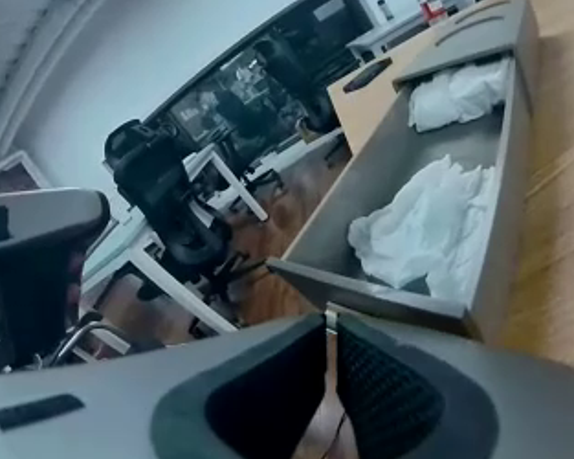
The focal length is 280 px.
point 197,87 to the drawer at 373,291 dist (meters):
3.2
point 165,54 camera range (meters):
2.5
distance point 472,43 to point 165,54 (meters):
3.2
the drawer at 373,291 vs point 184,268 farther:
point 184,268
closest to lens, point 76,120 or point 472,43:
point 472,43
